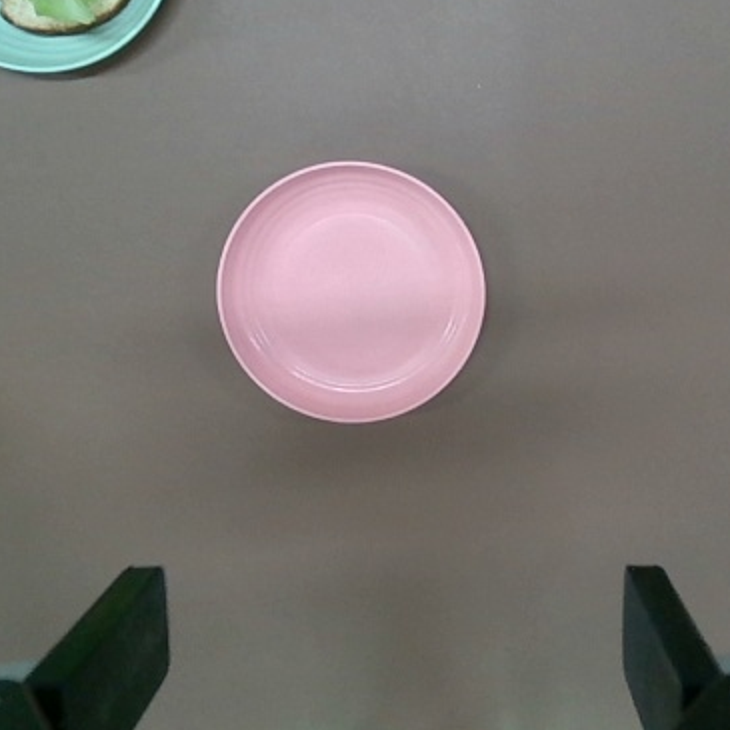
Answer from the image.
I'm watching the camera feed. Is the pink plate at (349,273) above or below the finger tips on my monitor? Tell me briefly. The pink plate at (349,273) appears above the finger tips in the image.
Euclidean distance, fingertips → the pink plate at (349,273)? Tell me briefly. Distance from the fingertips to the pink plate: 44.3 cm.
